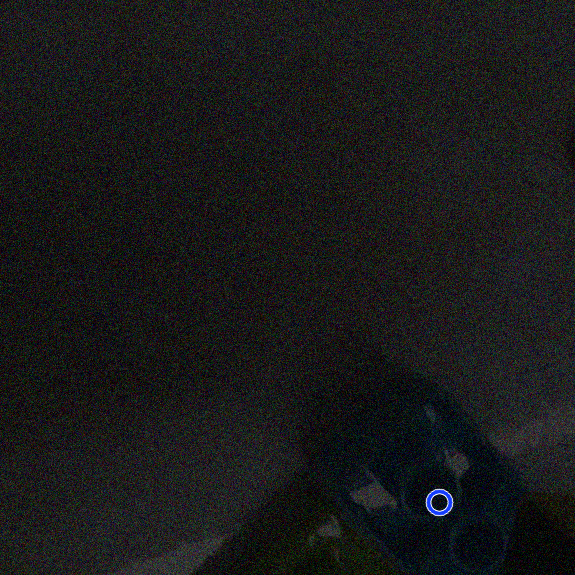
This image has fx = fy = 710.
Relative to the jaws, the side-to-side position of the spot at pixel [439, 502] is 1.8 in to the right.
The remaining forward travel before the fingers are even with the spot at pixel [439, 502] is 1.6 in.
